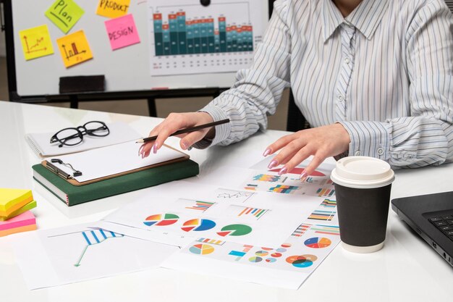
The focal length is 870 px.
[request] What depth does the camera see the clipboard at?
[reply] around 1.34 m
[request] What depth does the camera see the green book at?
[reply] around 1.32 m
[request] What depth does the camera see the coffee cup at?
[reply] around 1.08 m
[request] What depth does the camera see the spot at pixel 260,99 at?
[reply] around 1.66 m
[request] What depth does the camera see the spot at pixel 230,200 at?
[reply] around 1.27 m
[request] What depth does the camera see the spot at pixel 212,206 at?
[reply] around 1.25 m
